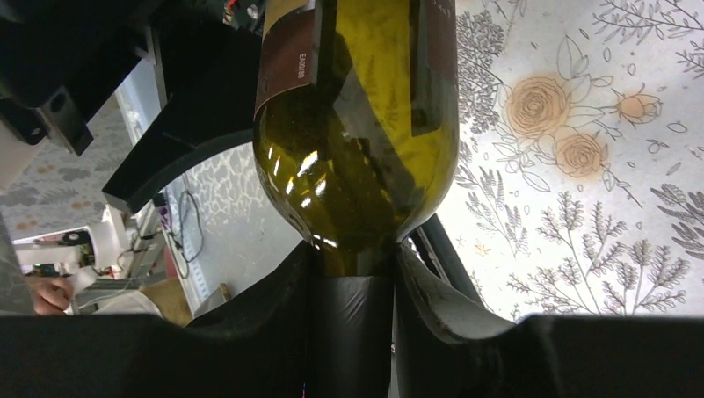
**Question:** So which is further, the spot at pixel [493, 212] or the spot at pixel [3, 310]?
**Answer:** The spot at pixel [493, 212]

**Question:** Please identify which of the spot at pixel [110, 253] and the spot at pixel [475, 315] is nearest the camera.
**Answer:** The spot at pixel [475, 315]

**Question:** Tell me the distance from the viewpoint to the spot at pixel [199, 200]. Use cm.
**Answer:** 64 cm

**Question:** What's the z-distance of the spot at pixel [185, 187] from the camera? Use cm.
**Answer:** 67 cm

